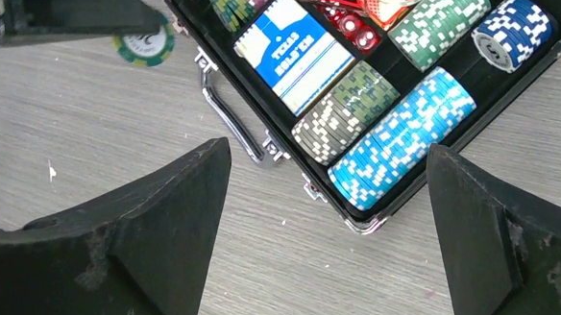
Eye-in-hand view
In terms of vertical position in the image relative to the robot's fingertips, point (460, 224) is further down.
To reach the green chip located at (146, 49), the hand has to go left.
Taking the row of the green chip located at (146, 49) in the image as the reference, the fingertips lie below it.
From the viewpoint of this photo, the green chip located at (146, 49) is 254 mm away.
